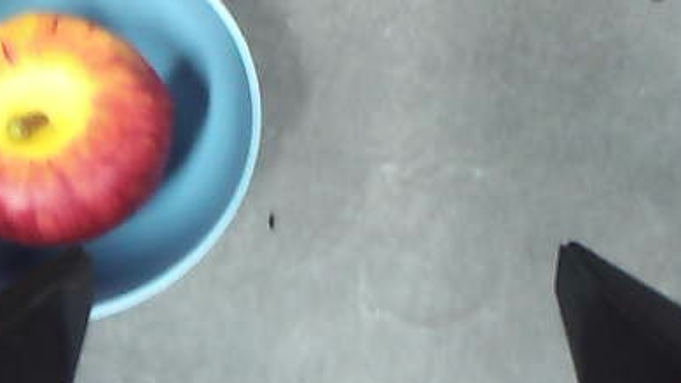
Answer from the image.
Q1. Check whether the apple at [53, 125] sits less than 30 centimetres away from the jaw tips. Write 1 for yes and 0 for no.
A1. 1

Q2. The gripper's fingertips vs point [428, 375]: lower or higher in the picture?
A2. Higher

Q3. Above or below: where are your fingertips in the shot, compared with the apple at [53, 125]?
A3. Below

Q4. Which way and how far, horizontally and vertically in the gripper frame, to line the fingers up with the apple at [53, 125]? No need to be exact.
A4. 8 centimetres to the left, then 2 centimetres down

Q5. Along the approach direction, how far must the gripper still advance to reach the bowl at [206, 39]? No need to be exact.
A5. 15 centimetres

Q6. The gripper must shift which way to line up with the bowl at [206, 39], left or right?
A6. Left

